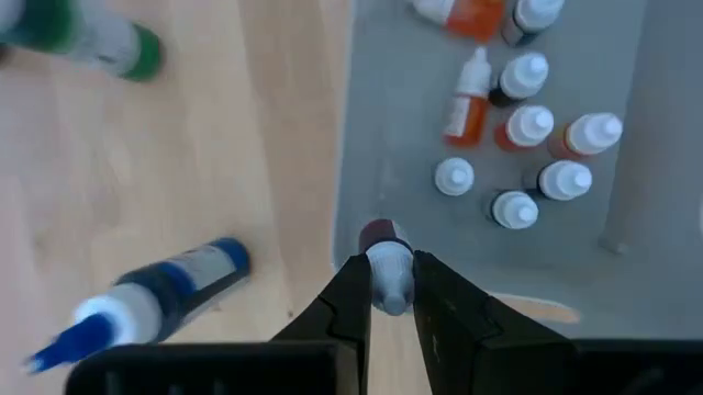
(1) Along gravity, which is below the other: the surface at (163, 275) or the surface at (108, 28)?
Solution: the surface at (108, 28)
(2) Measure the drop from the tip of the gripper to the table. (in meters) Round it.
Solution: 0.10 metres
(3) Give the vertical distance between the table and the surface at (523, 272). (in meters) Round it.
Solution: 0.00 metres
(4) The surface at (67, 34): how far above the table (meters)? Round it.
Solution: 0.07 metres
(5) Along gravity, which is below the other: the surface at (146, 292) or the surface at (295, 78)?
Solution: the surface at (295, 78)
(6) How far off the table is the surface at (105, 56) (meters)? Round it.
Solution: 0.04 metres
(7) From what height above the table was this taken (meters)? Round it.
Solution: 0.21 metres
